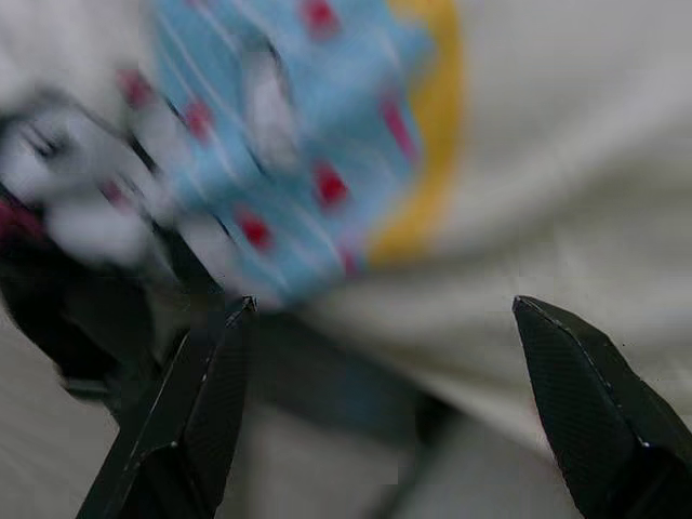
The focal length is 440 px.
Query: Compute the norm of the vector from the point at x=188, y=20 to the point at x=596, y=429. [cm]
Result: 15.3 cm.
Query: In this picture, how far from the camera is the point at x=596, y=429 in cm?
Result: 7.5 cm.
Query: quick check: the point at x=130, y=85 or the point at x=651, y=429 closer to cam?
Result: The point at x=651, y=429.
